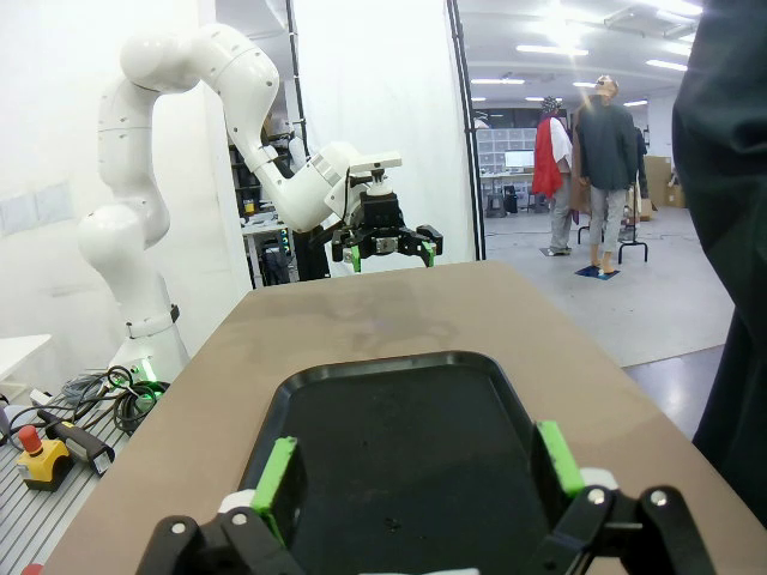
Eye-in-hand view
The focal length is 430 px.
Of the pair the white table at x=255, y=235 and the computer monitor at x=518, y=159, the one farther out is the computer monitor.
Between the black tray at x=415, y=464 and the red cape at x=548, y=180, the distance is 4.013 m.
